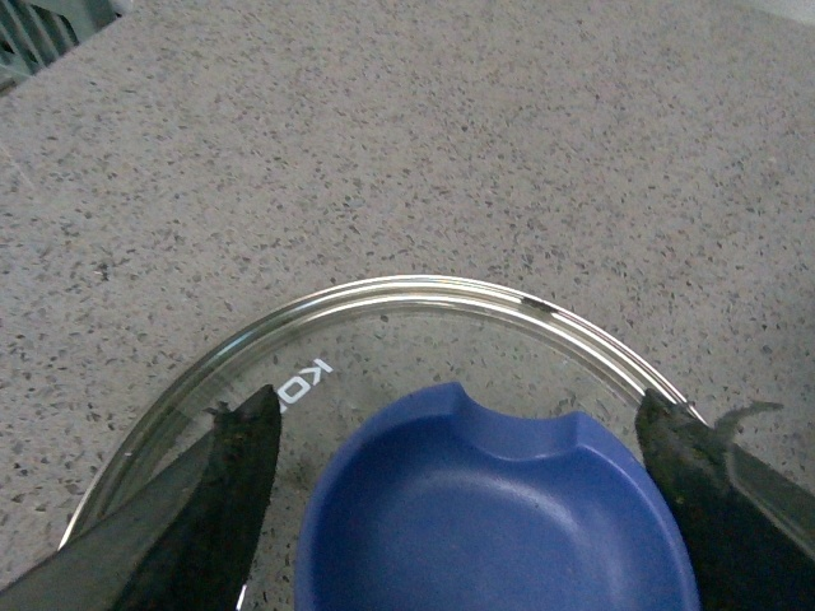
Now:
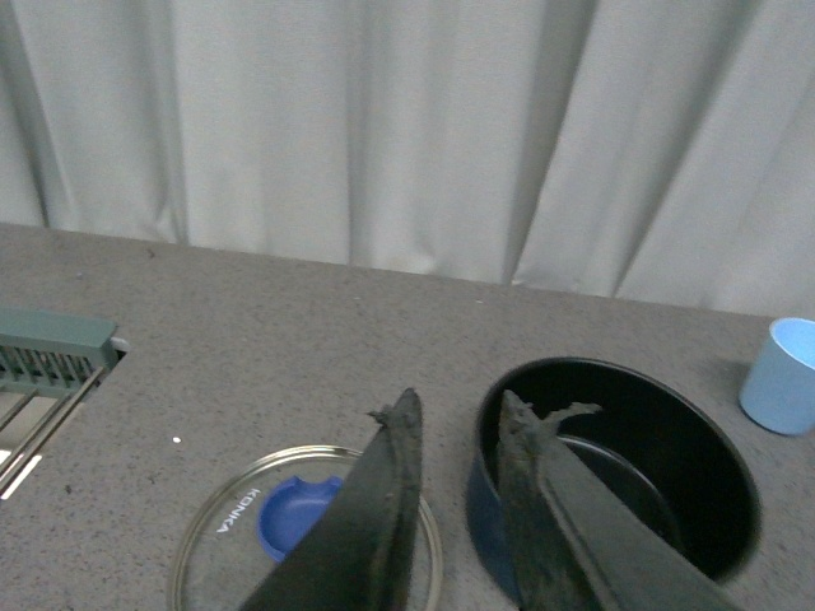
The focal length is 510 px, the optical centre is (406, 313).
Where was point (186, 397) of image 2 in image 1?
[217, 117]
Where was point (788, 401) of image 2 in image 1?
out of view
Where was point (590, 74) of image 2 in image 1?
out of view
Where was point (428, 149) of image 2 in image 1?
out of view
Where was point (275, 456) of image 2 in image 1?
[384, 284]
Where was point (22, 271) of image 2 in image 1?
out of view
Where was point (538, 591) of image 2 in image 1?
on the gripper
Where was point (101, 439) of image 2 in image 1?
[26, 161]
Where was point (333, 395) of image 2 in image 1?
[521, 178]
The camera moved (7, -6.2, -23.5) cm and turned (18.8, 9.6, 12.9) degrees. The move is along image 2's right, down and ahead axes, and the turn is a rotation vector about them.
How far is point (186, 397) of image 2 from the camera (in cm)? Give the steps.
Same point in image 1: (217, 117)
Lens distortion: small
With the camera's turn undone = (217, 117) rotated by (-18.8, -9.6, -12.9) degrees = (104, 341)
Disparity in x = 104 - 186 = -82 px
Pixels from centre = 104 - 406 = -302 px
Depth = (focal length × move right - pixels from centre × move ahead) / disparity = (510 × 7 - (-302) × (-23.5)) / (-82) = (3570 - 7097) / (-82) = -3527 / (-82) = 43.0 cm
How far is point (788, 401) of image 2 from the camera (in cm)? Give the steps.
Same point in image 1: out of view, so can't triangulate
Estimated depth ≈ 42.7 cm
